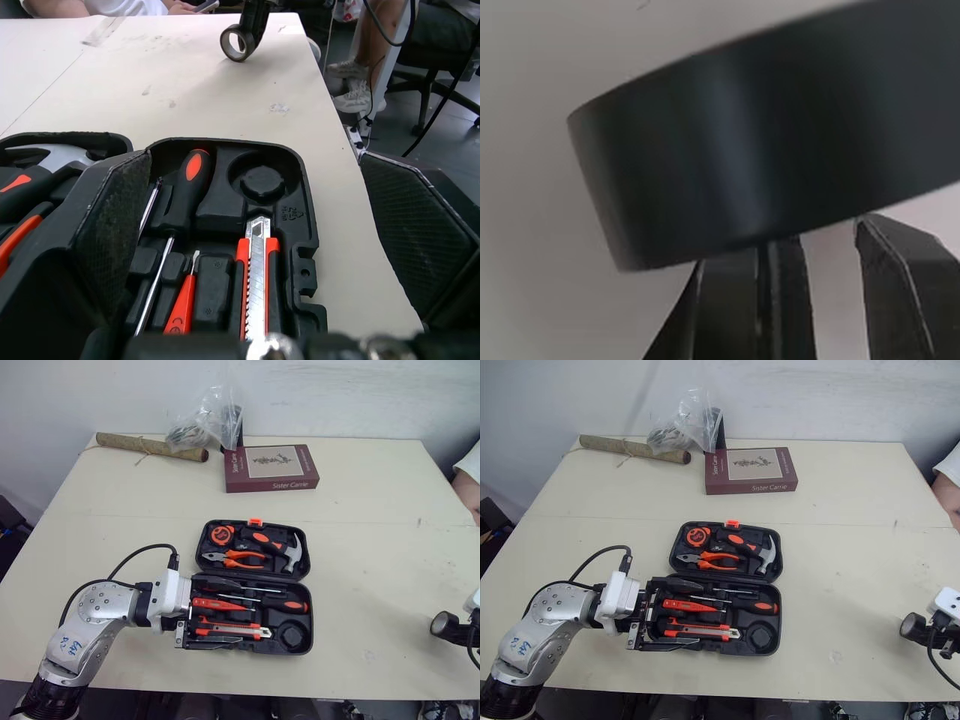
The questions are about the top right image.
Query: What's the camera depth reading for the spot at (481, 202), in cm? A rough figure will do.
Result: 10 centimeters
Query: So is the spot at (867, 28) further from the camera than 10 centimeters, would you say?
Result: no
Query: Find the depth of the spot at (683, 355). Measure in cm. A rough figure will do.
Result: 7 centimeters
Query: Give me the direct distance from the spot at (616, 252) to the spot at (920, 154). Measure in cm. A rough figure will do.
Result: 4 centimeters
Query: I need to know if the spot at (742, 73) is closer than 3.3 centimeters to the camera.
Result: no
